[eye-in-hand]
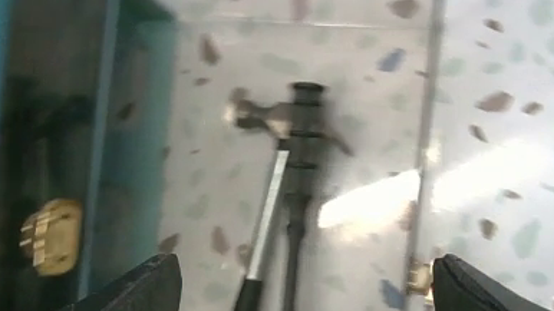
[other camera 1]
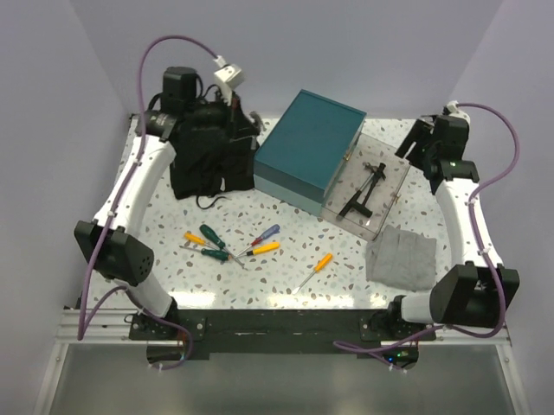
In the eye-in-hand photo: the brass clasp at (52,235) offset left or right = 0.128m to the left.
